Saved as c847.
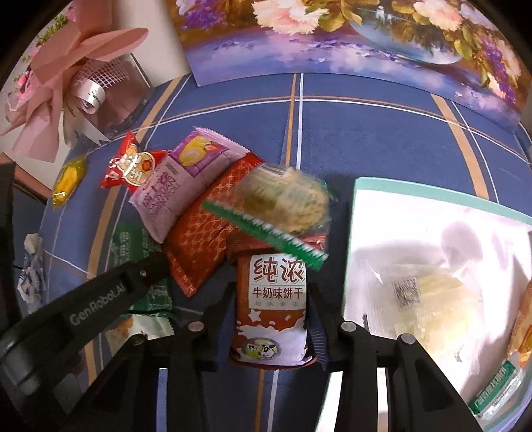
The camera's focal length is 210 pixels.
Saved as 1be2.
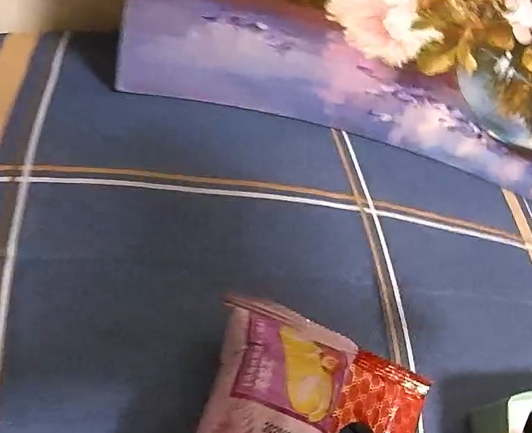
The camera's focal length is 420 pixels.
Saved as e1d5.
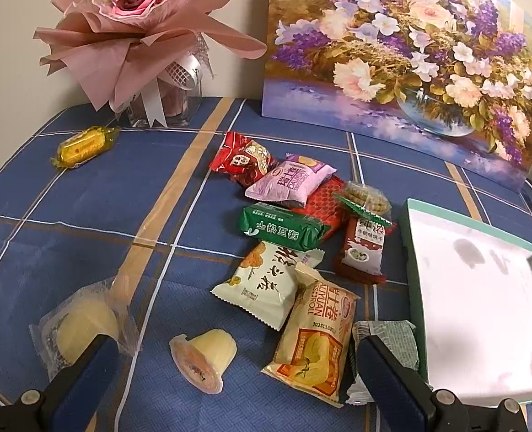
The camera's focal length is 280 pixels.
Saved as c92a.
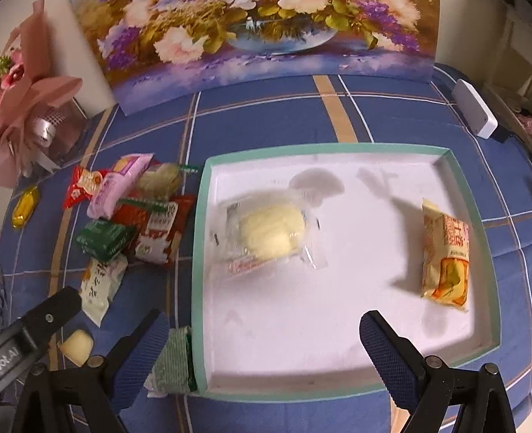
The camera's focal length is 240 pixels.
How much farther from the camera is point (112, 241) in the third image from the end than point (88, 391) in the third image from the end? It's 4.2 cm farther away.
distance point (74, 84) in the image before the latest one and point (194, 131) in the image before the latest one Approximately 39.0 cm.
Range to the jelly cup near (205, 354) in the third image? It's roughly 16.2 cm from the lens.
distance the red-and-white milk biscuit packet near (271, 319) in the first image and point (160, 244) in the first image Looks like 11.3 cm.
